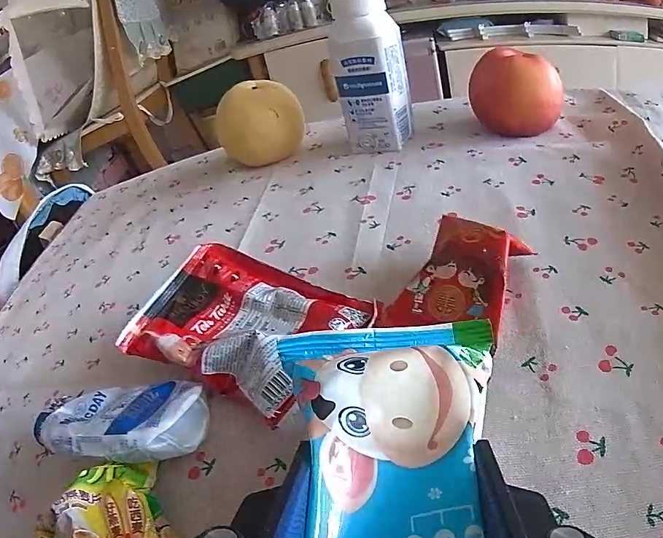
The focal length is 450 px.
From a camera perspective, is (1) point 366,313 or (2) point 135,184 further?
(2) point 135,184

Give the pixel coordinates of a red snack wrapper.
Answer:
(230, 326)

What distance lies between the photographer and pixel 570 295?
187mm

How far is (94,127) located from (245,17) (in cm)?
60.6

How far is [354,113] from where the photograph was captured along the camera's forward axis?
1.129 feet

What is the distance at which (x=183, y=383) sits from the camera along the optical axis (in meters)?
0.19

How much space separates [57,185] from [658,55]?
6.795 ft

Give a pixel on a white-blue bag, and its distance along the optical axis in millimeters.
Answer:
(128, 420), 162 millimeters

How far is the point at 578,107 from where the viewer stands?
351 millimetres

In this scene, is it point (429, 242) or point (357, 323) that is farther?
point (429, 242)

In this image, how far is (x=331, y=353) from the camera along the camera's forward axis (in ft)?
0.42

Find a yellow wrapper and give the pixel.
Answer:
[113, 515]

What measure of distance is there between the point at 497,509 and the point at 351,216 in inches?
9.07

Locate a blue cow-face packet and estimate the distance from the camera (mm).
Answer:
[390,501], 95 mm

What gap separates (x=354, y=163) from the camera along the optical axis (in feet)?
1.15

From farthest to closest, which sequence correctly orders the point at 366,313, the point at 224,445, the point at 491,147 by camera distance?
the point at 491,147 → the point at 366,313 → the point at 224,445

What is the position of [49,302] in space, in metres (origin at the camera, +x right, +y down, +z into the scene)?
(-0.252, 0.018, 0.343)

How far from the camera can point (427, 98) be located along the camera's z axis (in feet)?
4.30

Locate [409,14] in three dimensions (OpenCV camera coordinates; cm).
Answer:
(20.1, -78.2, 119.8)

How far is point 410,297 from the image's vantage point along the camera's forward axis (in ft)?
0.65

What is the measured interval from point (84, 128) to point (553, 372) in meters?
1.55
